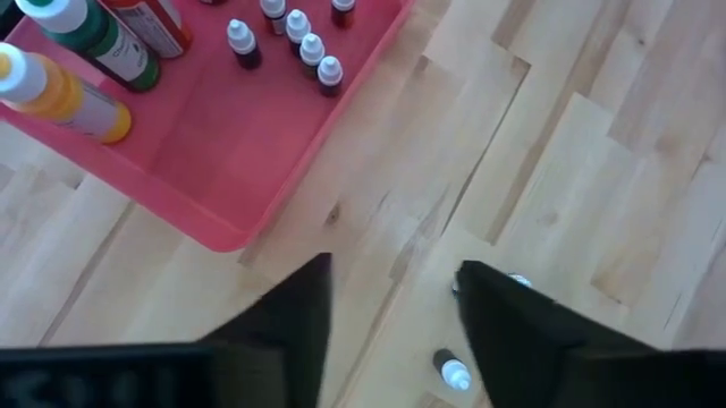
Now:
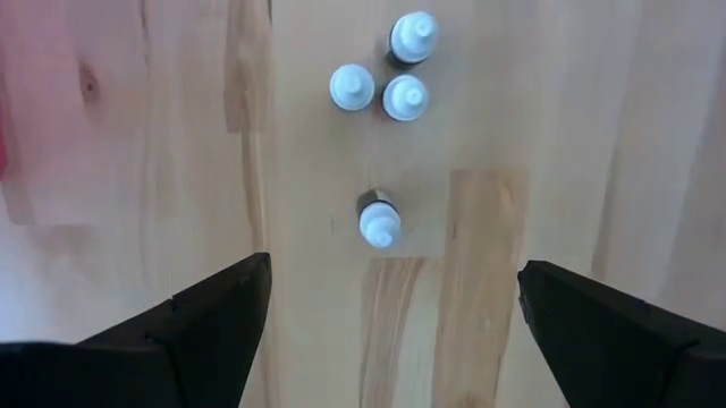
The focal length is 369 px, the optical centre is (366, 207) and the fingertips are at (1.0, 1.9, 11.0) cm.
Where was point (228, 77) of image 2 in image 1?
[404, 249]
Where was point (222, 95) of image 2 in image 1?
[396, 256]
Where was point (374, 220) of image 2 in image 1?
[457, 371]
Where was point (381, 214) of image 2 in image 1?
[460, 368]
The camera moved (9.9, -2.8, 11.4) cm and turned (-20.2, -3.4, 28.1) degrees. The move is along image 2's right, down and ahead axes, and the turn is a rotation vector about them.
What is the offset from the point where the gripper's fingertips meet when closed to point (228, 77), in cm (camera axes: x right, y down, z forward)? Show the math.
Match in image 1: (404, 249)
Lens distortion: small
Corrected for the turn = (404, 249) rotated by (20.2, 3.4, -28.1) degrees = (411, 92)
Shift in x = 411 − 228 = 183 px
Pixels from centre = 411 − 366 = 45 px
Depth = (focal length × move right − pixels from centre × move ahead) ÷ shift = (369 × 9.9 − 45 × 11.4) ÷ 183 = (3653.1 − 513) ÷ 183 = 3140.1 ÷ 183 = 17.2 cm
Right of the camera = (x − centre x) × depth ÷ focal length = (228 − 366) × 17.2 ÷ 369 = -6.4 cm
Down from the camera = (y − centre y) × depth ÷ focal length = (77 − 207) × 17.2 ÷ 369 = -6.1 cm
From the fingertips = (right, down, depth) − fingertips = (-6.4, -6.1, 17.2) − (1.0, 1.9, 11.0) = (-7.4, -8.0, 6.2) cm
Between the fingers? no
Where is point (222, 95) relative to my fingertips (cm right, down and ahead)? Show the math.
Match in image 1: (396, 256)
Lens distortion: small
Corrected for the turn = (396, 256) rotated by (20.2, 3.4, -28.1) degrees = (406, 103)
Shift in x = 406 − 222 = 184 px
Pixels from centre = 406 − 366 = 40 px
Depth = (focal length × move right − pixels from centre × move ahead) ÷ shift = (369 × 9.9 − 40 × 11.4) ÷ 184 = (3653.1 − 456) ÷ 184 = 3197.1 ÷ 184 = 17.4 cm
Right of the camera = (x − centre x) × depth ÷ focal length = (222 − 366) × 17.4 ÷ 369 = -6.8 cm
Down from the camera = (y − centre y) × depth ÷ focal length = (95 − 207) × 17.4 ÷ 369 = -5.3 cm
From the fingertips = (right, down, depth) − fingertips = (-6.8, -5.3, 17.4) − (1.0, 1.9, 11.0) = (-7.8, -7.2, 6.4) cm
Between the fingers? no
